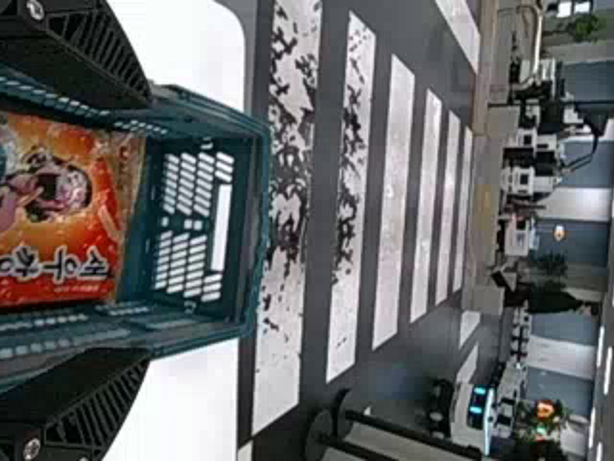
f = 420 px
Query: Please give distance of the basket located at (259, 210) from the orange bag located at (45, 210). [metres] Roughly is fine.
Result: Around 0.2 m.
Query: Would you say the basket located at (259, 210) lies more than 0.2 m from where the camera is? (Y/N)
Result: Y.
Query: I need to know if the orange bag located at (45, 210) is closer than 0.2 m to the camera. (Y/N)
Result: N.
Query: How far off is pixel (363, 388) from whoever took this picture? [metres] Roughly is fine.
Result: Around 3.1 m.
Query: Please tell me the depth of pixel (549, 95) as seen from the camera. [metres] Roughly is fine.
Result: Around 7.9 m.
